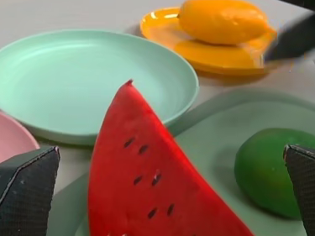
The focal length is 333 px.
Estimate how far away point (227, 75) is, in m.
0.37
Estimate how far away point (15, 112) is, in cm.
27.8
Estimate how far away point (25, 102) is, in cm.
29.4
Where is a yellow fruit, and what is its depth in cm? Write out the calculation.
Location: (222, 18)
Edges: (178, 20), (266, 20)
Apparent size = 266 − 178 = 88 px
Actual size ≈ 11.1 cm
Distance = focal length × actual size / apparent size = 333 × 11.1 / 88 = 42.0 cm
